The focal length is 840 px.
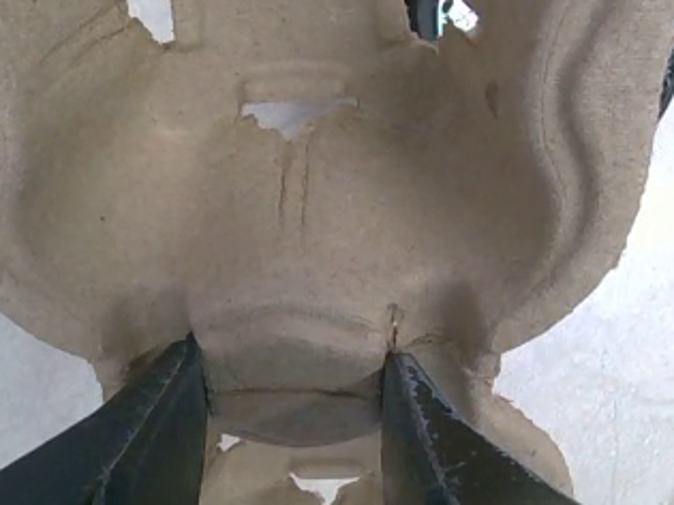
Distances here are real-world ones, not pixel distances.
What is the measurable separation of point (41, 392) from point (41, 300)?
0.184 metres

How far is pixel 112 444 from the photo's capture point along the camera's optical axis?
3.79 inches

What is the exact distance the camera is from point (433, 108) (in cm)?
13.3

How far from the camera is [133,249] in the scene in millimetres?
135

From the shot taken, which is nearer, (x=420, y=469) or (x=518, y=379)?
(x=420, y=469)

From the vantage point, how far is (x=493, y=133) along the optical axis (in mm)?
122

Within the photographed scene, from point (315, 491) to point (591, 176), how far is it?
0.085 m

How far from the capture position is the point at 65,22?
121 millimetres

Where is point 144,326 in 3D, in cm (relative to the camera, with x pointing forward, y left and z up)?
(13.5, 3.1, -1.2)

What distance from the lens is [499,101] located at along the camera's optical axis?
0.115m

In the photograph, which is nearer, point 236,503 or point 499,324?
point 499,324

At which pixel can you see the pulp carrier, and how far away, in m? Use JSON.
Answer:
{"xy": [240, 28], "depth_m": 0.134}

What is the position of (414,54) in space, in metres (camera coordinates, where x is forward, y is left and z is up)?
(0.132, -0.012, 0.032)

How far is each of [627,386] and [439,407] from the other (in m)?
0.252

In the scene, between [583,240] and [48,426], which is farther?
[48,426]

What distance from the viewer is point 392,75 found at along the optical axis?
0.135 metres

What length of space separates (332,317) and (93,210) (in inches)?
1.64

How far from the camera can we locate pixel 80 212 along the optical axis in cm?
13.1
